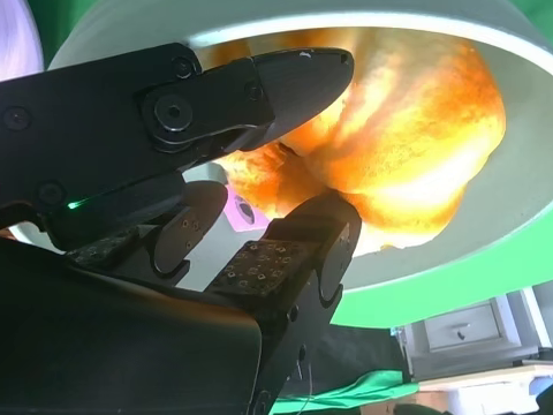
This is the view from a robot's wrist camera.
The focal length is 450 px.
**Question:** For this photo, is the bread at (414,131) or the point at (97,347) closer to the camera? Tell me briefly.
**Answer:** The point at (97,347), it seems.

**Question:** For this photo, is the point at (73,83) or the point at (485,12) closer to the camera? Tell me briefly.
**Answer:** The point at (73,83), it seems.

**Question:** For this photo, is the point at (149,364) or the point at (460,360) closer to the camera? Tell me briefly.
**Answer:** The point at (149,364), it seems.

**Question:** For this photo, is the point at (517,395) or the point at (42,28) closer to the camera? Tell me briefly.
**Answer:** The point at (42,28), it seems.

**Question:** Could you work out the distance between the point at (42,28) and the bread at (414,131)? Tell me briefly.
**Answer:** I'd say 16.0 cm.

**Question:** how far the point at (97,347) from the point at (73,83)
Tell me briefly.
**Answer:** They're about 4.2 cm apart.

